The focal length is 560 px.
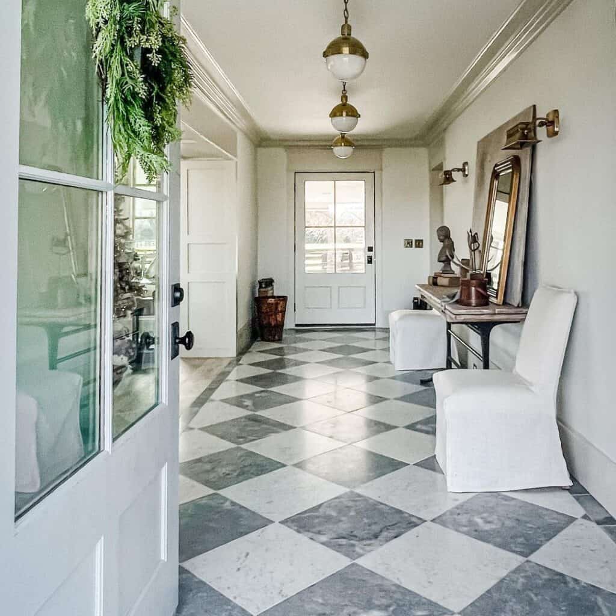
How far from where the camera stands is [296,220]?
304 inches

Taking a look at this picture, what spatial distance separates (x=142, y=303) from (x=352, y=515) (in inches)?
56.2

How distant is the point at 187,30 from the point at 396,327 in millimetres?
2978

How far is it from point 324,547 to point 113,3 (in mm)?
1864

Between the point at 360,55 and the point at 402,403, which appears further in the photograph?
the point at 402,403

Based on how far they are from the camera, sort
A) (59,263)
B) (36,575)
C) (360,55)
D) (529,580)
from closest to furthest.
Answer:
(36,575), (59,263), (529,580), (360,55)

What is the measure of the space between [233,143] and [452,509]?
15.0 feet

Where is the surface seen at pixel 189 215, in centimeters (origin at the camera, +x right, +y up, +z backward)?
(-129, 100, -606)

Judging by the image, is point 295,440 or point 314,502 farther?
point 295,440

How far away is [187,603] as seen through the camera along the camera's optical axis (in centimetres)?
177

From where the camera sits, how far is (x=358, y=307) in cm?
787

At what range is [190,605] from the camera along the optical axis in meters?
1.76

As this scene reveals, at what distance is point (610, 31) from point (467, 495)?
2.17 metres

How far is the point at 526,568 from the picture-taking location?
6.38 feet

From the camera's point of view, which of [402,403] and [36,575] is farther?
[402,403]

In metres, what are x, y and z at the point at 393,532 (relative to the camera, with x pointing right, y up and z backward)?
(0.34, -0.89, -2.21)

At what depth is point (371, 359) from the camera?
579 cm

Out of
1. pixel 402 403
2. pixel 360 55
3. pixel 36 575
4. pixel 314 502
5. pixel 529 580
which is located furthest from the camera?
pixel 402 403

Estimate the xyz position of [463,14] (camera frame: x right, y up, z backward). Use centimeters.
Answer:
(96, 181, -344)

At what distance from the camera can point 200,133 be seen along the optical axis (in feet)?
16.1

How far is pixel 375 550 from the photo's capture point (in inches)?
82.0

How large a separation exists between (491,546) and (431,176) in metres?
6.03

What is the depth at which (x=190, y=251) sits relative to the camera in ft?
20.0
